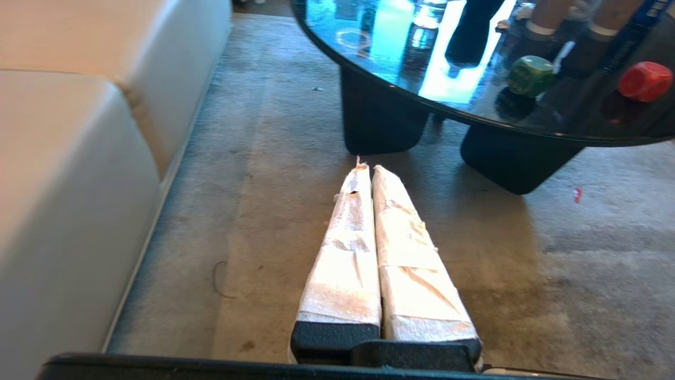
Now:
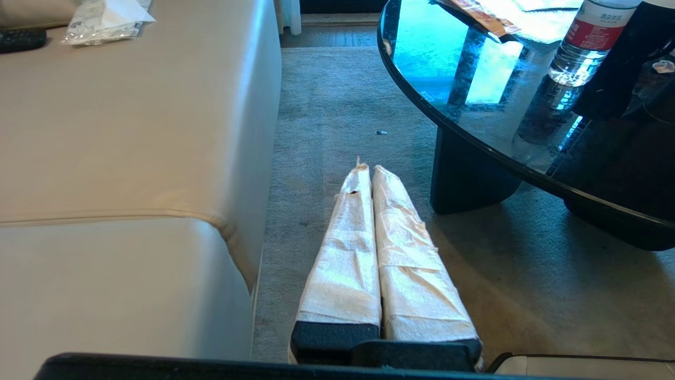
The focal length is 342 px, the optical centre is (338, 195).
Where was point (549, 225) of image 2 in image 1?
[444, 170]
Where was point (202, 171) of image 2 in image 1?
[116, 50]
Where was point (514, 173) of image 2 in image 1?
[355, 73]
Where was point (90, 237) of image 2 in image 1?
[15, 77]
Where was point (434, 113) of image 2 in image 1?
[311, 33]
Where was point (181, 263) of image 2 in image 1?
[84, 98]
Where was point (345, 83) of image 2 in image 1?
[296, 47]
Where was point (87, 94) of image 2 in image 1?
out of view
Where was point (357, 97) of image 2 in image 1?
[303, 59]
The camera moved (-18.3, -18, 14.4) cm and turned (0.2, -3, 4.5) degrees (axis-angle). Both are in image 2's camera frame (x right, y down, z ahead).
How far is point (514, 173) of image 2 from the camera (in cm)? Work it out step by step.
Same point in image 1: (355, 73)
Lens distortion: small
Without the rotation = (355, 73) rotated by (-0.2, 3, -4.5) degrees = (363, 72)
Parallax in x = 363 − 514 = -151 px
Pixels from centre = 363 − 338 = 25 px
Depth = (focal length × move right − pixels from centre × move ahead) / parallax = (342 × (-18.3) − 25 × 14.4) / (-151) = (-6258.6 − 360) / (-151) = -6618.6 / (-151) = 43.8 cm
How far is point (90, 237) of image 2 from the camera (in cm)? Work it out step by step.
Same point in image 1: (15, 77)
Lens distortion: small
Without the rotation = (15, 77) rotated by (-0.2, 3, -4.5) degrees = (40, 108)
Parallax in y = 108 − 237 = -129 px
Pixels from centre = 108 − 195 = -87 px
Depth = (focal length × move down − pixels from centre × move ahead) / parallax = (342 × (-18) − (-87) × 14.4) / (-129) = (-6156 − (-1252.8)) / (-129) = -4903.2 / (-129) = 38.0 cm
